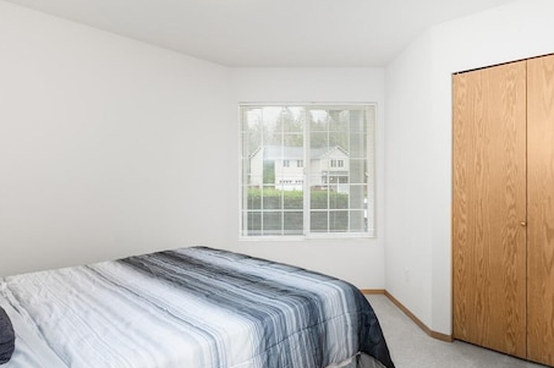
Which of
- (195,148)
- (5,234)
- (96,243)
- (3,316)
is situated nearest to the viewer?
(3,316)

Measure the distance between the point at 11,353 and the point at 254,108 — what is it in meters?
3.52

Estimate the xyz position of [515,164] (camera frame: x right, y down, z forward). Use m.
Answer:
(1.75, -0.14, 2.76)

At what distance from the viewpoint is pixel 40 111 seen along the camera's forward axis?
2.83 meters

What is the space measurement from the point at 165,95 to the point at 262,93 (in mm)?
1116

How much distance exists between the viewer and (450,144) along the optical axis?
3098 mm

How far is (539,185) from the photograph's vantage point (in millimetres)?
2643

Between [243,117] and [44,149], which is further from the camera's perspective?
[243,117]

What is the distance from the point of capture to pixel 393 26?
3129 mm

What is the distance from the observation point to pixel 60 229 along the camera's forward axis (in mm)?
2942

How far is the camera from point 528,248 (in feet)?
8.86

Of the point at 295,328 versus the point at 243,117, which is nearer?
the point at 295,328

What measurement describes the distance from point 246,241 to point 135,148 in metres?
1.61

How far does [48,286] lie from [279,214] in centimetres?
270

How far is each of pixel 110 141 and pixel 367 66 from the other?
2.87m

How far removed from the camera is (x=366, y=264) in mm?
4312

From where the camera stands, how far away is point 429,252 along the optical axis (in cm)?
327

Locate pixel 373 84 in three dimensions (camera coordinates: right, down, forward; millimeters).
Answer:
(1112, -1144, 4274)

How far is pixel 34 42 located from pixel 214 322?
104 inches

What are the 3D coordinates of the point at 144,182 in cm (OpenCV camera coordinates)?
(-128, -1, 352)

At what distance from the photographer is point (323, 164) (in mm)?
4358

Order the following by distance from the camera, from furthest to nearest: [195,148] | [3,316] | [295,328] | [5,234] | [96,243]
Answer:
[195,148] → [96,243] → [5,234] → [295,328] → [3,316]

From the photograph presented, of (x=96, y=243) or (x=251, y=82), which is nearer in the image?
(x=96, y=243)
